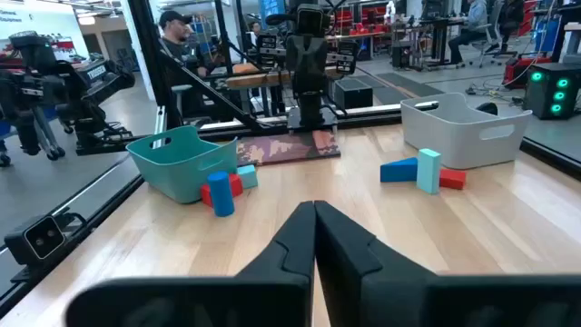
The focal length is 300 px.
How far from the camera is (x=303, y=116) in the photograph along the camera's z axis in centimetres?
72.9

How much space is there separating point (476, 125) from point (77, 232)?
60.8cm

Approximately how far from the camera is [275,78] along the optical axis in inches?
74.07

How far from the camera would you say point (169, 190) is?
18.69 inches

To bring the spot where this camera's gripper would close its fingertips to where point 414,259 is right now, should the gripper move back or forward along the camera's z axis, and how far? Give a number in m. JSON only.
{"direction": "forward", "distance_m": 0.204}

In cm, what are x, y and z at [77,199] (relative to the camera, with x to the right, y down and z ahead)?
(-173.2, 31.6, 237.5)

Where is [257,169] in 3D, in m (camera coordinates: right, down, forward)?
(-0.062, 0.017, 0.572)

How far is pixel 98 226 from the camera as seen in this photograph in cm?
45.2

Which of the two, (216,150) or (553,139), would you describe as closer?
(216,150)

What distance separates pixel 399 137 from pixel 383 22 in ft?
18.219

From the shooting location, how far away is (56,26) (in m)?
3.826

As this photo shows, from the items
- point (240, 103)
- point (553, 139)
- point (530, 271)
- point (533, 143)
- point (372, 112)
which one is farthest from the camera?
point (553, 139)

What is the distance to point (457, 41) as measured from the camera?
517.2 centimetres

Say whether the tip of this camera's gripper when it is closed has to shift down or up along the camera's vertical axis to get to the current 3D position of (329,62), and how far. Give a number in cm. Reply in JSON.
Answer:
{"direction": "up", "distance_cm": 21.3}

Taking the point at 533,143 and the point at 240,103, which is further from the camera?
the point at 240,103

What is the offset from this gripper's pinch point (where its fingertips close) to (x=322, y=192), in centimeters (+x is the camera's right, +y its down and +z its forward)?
(4.2, 3.1, 35.8)

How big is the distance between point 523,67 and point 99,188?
505.9 centimetres

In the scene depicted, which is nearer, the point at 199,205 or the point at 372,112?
the point at 199,205

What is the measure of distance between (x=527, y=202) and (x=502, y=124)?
126mm

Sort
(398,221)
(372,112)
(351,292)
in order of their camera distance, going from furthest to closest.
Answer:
(372,112), (398,221), (351,292)

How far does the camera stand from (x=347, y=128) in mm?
732

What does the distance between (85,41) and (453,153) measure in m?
5.108

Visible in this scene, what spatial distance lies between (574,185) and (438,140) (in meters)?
0.182

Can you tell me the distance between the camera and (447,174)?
43.8 centimetres

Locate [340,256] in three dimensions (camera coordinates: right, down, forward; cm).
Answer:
(1.2, 2.3, 7.1)

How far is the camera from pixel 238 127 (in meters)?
0.775

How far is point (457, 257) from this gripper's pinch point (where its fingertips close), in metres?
0.273
